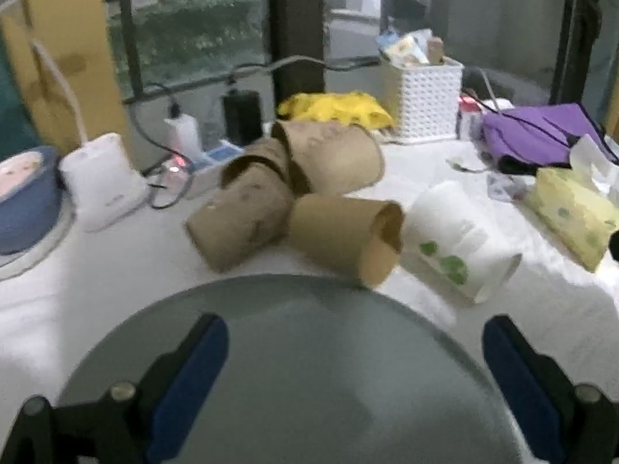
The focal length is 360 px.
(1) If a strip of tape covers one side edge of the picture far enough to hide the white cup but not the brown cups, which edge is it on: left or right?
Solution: right
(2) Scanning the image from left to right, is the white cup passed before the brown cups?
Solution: no
